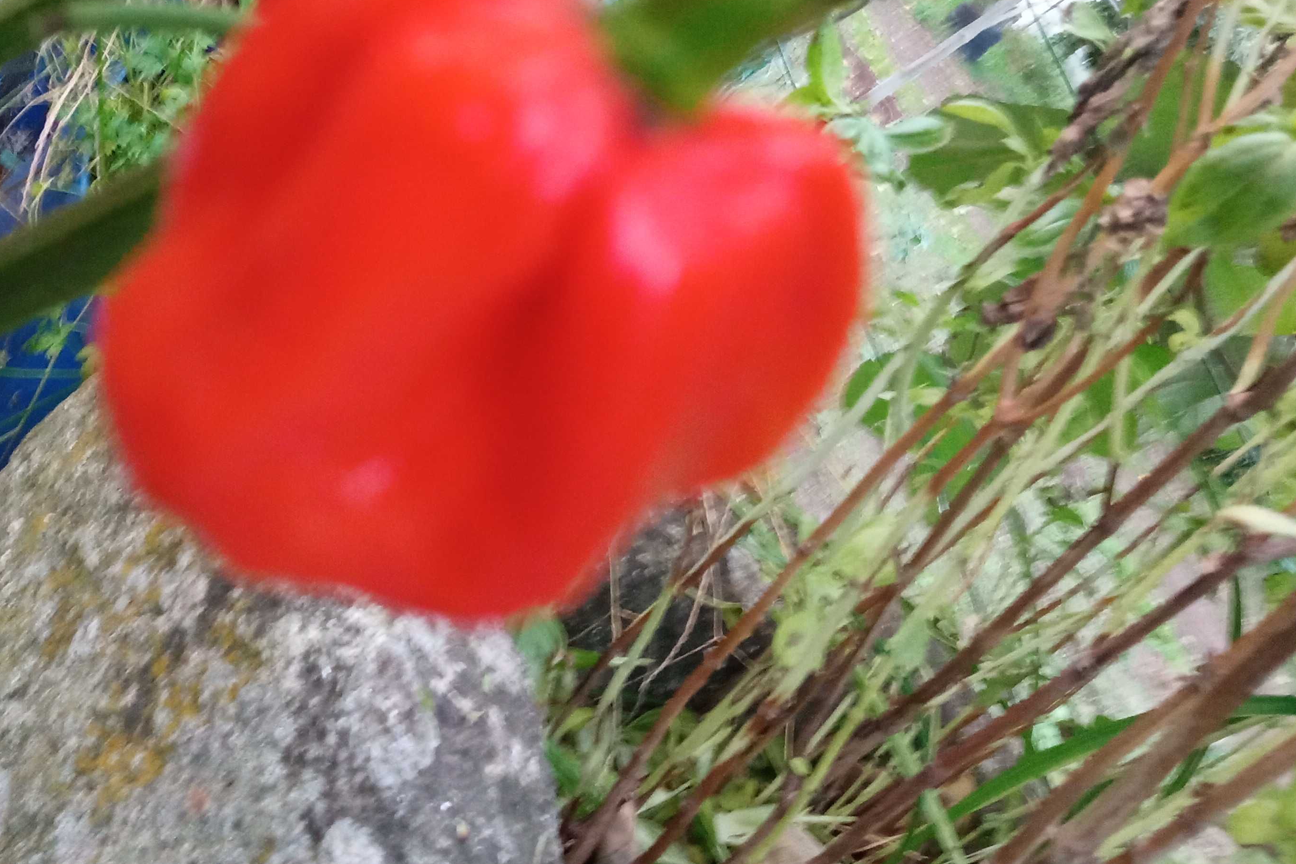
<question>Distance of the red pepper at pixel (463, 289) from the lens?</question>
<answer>about 10.8cm</answer>
